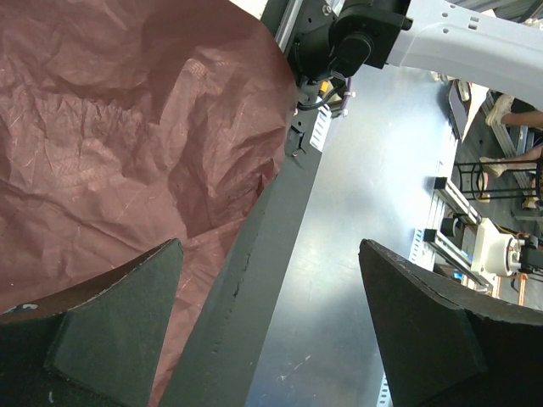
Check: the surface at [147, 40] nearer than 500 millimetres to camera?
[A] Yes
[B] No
A
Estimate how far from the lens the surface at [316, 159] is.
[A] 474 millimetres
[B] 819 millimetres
A
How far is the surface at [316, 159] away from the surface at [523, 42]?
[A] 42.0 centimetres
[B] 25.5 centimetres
B
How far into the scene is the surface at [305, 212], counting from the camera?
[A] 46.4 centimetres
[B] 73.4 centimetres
A
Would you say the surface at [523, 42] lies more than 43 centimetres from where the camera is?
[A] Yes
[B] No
B
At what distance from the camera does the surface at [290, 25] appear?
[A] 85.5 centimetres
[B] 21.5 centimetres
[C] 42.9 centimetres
C
